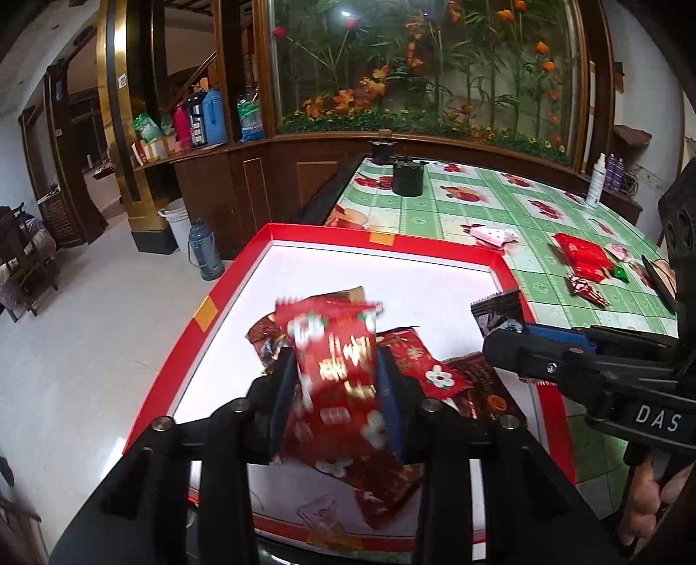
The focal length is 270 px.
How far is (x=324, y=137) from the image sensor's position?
1221mm

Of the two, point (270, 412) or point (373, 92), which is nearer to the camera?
point (270, 412)

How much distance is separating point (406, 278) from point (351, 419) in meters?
0.176

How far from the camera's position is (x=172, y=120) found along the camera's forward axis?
1382 millimetres

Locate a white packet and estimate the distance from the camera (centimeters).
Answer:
(494, 235), 30.6 centimeters

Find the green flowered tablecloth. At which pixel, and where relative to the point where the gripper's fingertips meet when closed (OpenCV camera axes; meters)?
[513, 209], offset (0.346, -0.180, 0.289)

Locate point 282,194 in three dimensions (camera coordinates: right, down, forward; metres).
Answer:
(-0.306, -0.526, 1.493)

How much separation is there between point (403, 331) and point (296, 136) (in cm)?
136.1

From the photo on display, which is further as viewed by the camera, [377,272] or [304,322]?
[377,272]

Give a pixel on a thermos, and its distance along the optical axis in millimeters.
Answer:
(202, 250), 1414 millimeters

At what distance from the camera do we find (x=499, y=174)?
0.603 metres

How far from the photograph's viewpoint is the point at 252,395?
0.085 m

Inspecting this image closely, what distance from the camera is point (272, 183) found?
1.442 m

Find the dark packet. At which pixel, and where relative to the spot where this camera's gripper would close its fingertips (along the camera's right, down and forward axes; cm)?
(498, 311), offset (8.4, -2.1, -1.2)

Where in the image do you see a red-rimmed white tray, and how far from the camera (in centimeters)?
(440, 248), 26.7 centimeters

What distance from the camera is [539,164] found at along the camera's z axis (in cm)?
102.9

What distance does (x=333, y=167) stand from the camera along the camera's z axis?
1332 mm

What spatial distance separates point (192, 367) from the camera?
168 millimetres

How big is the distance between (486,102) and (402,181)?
1.191 metres

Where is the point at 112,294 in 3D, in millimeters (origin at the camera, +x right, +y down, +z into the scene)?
(-1657, 73, 1485)

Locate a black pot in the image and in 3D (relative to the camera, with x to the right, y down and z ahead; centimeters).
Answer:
[408, 177], at (12.8, -18.6, 42.9)

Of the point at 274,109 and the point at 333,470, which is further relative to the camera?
the point at 274,109

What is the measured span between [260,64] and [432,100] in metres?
0.918
